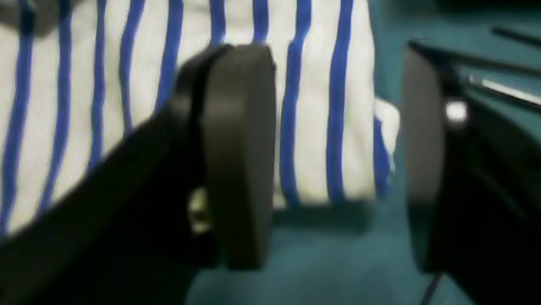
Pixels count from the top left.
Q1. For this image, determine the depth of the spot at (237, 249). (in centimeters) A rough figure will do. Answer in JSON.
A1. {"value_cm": 10}

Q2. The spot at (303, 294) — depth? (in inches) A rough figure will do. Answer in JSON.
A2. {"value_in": 8}

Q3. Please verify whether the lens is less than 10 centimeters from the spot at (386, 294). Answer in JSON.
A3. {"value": false}

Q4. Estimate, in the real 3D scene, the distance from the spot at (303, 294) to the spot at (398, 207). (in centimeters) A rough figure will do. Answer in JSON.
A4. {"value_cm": 5}

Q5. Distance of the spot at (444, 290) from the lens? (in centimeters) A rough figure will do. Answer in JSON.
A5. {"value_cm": 19}

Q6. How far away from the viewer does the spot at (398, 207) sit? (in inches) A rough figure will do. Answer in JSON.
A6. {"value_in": 8}

